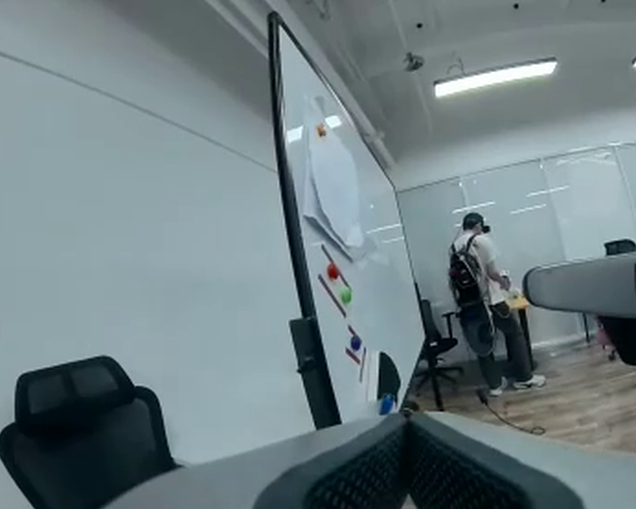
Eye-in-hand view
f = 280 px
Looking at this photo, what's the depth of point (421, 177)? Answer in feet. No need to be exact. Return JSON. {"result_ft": 11}
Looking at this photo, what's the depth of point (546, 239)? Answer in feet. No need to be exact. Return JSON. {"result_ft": 9}
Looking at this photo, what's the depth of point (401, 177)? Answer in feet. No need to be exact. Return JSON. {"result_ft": 12}
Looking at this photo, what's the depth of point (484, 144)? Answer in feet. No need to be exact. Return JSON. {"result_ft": 10}
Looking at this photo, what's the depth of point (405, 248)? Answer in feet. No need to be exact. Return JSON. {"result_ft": 5}
